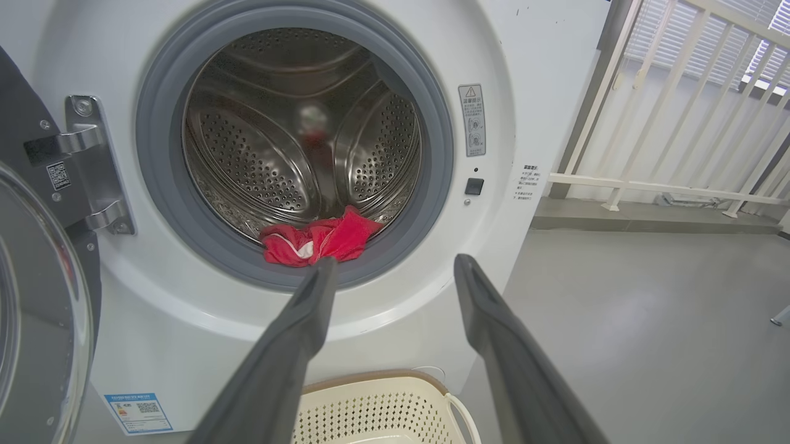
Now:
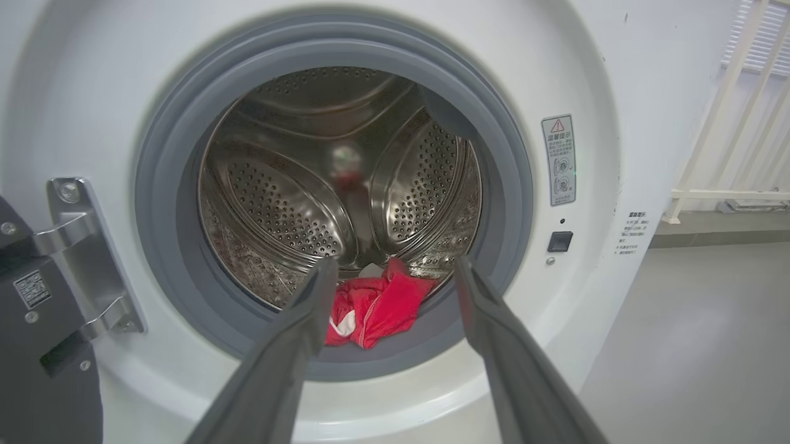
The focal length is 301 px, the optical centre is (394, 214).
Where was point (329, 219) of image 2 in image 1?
[296, 175]
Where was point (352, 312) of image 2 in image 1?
[310, 242]
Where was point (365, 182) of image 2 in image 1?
[329, 142]
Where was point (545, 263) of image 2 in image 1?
[463, 203]
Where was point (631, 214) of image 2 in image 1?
[525, 167]
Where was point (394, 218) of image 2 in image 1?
[355, 178]
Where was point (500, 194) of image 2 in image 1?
[428, 144]
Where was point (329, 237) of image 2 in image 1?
[294, 191]
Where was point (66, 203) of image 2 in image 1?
[80, 116]
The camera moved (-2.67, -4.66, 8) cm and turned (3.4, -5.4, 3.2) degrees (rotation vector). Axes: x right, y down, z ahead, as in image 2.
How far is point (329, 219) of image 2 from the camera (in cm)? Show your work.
Match in image 1: (296, 175)
Lens distortion: small
Without the rotation = (296, 175) rotated by (-3.4, 5.4, -3.2) degrees = (326, 198)
Parallax in y = 198 - 219 = -21 px
Pixels from centre = 198 - 214 = -16 px
Depth = (focal length × move down - pixels from centre × move ahead) / parallax = (301 × (-4.66) - (-16) × 8) / (-21) = (-1402.66 - (-128)) / (-21) = -1274.66 / (-21) = 60.7 cm
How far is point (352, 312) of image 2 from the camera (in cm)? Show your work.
Match in image 1: (310, 242)
Lens distortion: small
Without the rotation = (310, 242) rotated by (-3.4, 5.4, -3.2) degrees = (342, 263)
Parallax in y = 263 - 312 = -49 px
Pixels from centre = 263 - 214 = 49 px
Depth = (focal length × move down - pixels from centre × move ahead) / parallax = (301 × (-4.66) - 49 × 8) / (-49) = (-1402.66 - 392) / (-49) = -1794.66 / (-49) = 36.6 cm
